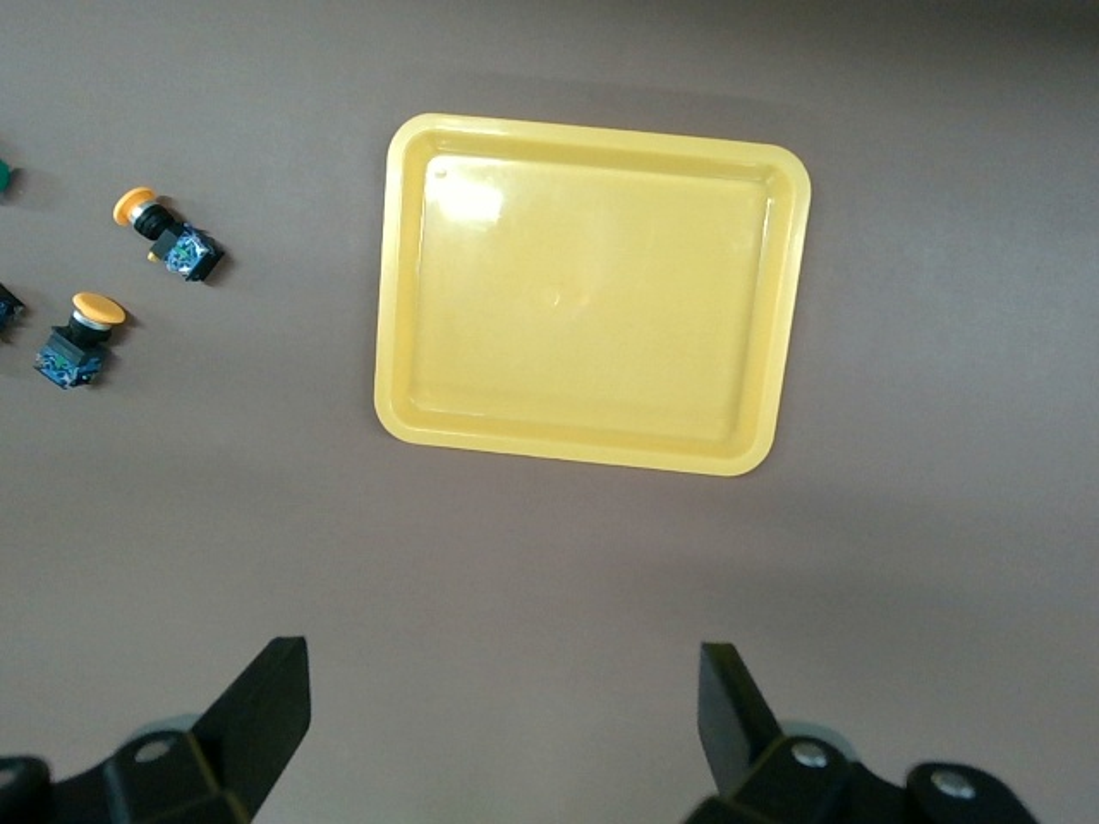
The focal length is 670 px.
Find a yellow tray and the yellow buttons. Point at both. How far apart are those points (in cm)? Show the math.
Yellow tray: at (582, 292), depth ≈ 56.2 cm
Yellow buttons: at (83, 335), depth ≈ 55.9 cm
Offset across the image ≈ 42.6 cm
Depth offset = 56.2 - 55.9 = 0.3 cm
Total distance = sqrt(offset across the image^2 + depth offset^2) = sqrt(42.6^2 + 0.3^2) = 42.6 cm
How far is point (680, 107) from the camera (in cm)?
53.5
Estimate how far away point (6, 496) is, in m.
0.612
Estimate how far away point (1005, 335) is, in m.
0.553
